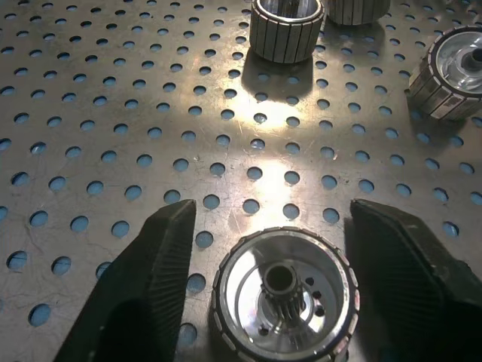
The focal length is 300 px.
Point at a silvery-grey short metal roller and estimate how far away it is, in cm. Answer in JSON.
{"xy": [285, 26], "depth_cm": 13.8}
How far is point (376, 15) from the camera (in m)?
0.171
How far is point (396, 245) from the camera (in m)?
0.078
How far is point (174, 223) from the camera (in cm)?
8.3
